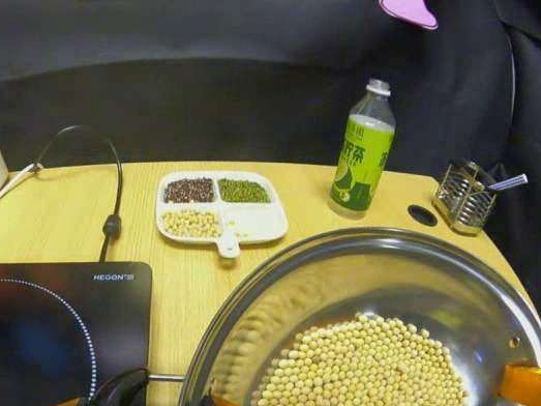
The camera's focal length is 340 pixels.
What's the depth of the point at (x=161, y=97) in this frame? A rough figure will do. Answer: 52 cm.
What distance is the point at (x=80, y=379) from the camera at? A rough figure will do. Answer: 15 cm.
Let me check the distance from the point at (x=80, y=379) to the point at (x=144, y=186). A rough figure will do. Answer: 34 cm.
Please tell me the depth of the point at (x=144, y=186) as seen from the camera. A rough figure will do. Answer: 45 cm.
In the actual world, the point at (x=161, y=97) is how far from the point at (x=415, y=376)? A rough figure will do. Answer: 55 cm.
Which one's further back, the point at (x=130, y=295) or the point at (x=415, y=376)? Answer: The point at (x=130, y=295).
Range to the point at (x=318, y=274)? A rough figure will do. Answer: 20 cm.
